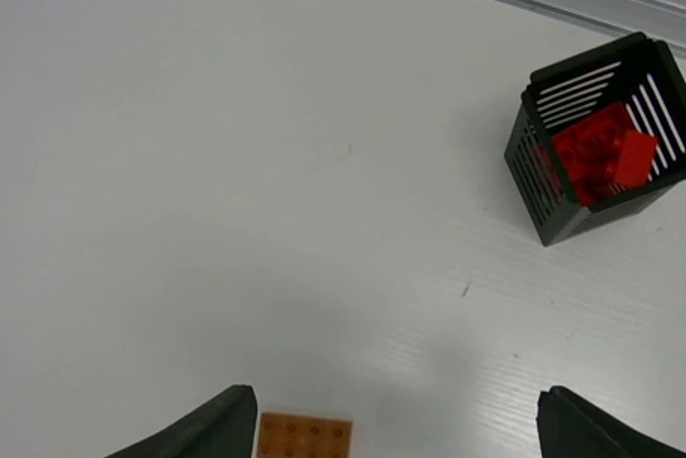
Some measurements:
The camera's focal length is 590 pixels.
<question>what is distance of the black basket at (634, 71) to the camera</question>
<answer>That's 349 mm.</answer>
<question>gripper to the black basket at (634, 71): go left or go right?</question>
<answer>I'm going with right.</answer>
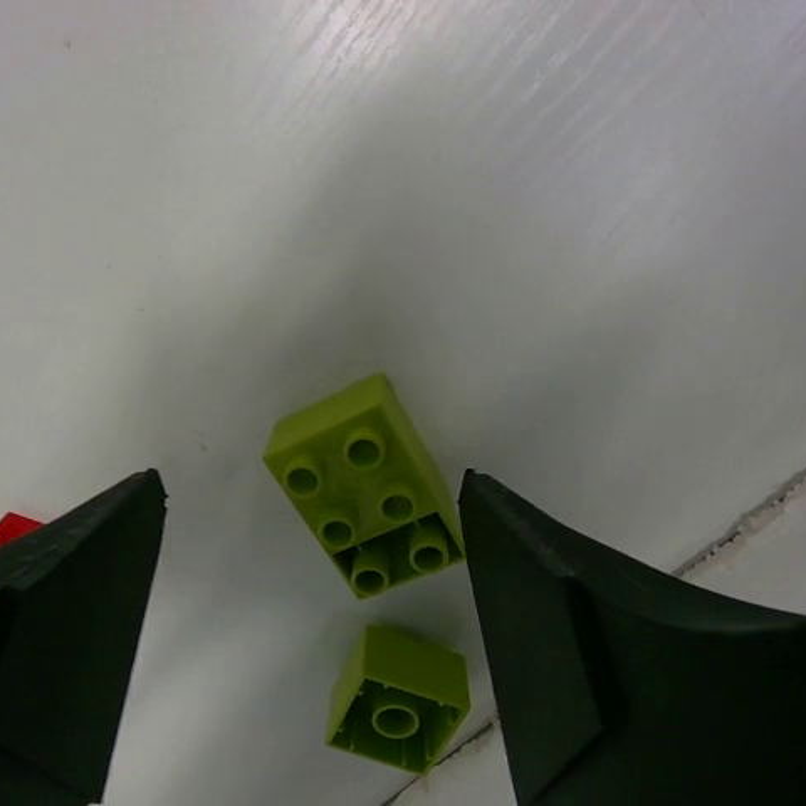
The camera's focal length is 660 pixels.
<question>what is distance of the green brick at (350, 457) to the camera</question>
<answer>That's 148 mm.</answer>
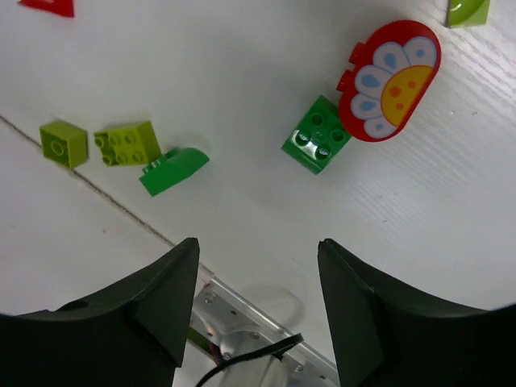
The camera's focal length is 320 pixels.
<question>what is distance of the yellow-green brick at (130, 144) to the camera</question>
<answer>That's 253 mm.</answer>
